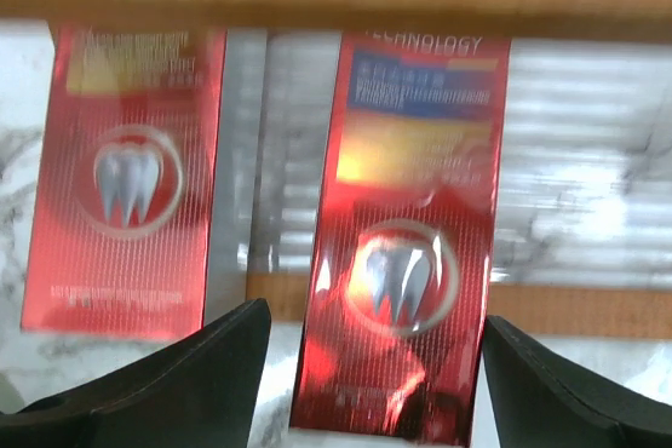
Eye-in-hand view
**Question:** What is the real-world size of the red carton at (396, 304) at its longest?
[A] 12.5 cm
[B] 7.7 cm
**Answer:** A

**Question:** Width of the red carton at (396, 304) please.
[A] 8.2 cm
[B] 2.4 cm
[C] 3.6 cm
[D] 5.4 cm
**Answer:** D

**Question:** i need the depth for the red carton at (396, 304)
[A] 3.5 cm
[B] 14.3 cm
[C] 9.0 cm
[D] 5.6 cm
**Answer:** B

